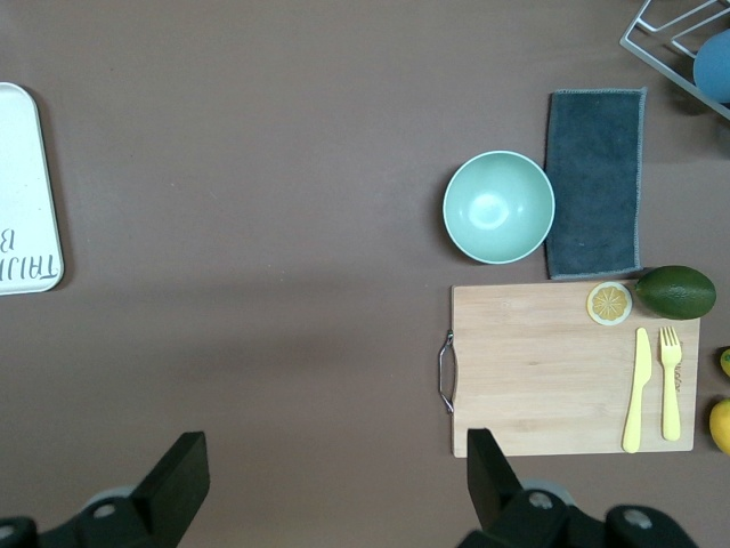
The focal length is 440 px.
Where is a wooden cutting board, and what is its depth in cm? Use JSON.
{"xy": [545, 373], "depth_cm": 58.8}
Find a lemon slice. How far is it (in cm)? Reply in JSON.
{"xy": [609, 299], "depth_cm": 57.3}
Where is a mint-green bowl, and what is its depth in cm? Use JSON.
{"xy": [500, 199], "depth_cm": 56.1}
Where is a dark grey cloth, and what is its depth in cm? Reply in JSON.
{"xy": [597, 125], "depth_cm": 55.8}
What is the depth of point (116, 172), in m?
0.571
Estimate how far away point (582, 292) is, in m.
0.576
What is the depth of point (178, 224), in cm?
57.8
